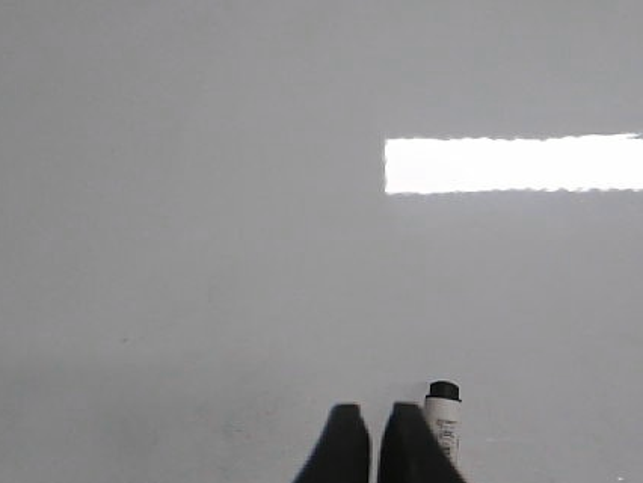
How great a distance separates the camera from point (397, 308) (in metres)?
0.35

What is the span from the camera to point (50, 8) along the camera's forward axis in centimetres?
39.3

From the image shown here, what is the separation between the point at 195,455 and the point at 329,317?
0.278 feet

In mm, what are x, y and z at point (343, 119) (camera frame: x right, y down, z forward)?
(11, -62, 378)

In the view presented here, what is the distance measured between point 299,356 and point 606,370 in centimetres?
14.4

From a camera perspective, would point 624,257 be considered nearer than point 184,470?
No

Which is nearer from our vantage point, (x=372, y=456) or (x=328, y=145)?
(x=372, y=456)

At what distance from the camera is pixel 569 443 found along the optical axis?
1.087ft

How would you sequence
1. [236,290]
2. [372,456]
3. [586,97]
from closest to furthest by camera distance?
1. [372,456]
2. [236,290]
3. [586,97]

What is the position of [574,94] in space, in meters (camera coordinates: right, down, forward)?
(0.131, -0.077, 0.380)

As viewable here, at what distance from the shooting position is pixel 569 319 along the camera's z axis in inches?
13.71

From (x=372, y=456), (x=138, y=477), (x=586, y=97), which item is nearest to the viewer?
(x=372, y=456)

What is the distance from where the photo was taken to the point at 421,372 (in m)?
0.34

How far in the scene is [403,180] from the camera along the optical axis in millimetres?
369

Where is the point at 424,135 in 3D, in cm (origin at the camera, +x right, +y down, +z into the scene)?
(5.3, -5.4, 37.5)

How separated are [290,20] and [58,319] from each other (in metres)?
0.19

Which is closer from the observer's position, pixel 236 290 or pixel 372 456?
pixel 372 456

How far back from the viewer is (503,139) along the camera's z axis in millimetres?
374

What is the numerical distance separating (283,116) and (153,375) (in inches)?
5.51

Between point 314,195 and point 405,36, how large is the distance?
9.9cm

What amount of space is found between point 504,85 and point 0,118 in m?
0.25

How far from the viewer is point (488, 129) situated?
0.38 metres

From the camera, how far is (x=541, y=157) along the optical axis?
0.37m
